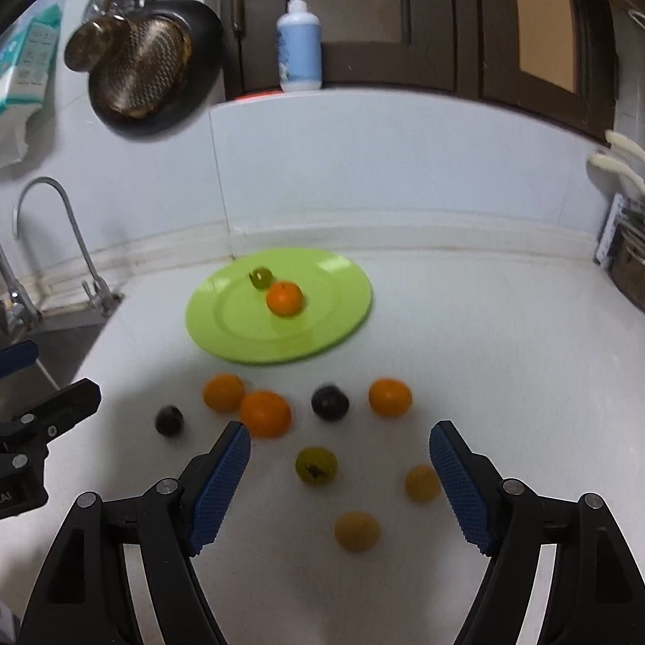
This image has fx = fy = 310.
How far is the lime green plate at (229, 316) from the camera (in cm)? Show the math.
Physical size ≈ 21.3 cm
Edge pixels: (186, 328), (369, 282)
Size in the image = √((369 − 186)² + (328 − 282)²) = 189 px
Distance from the camera = focal length × physical size / size in the image = 310 × 21.3 / 189 = 34.9 cm
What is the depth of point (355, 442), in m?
0.227
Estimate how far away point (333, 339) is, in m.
0.284
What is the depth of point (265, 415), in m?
0.212
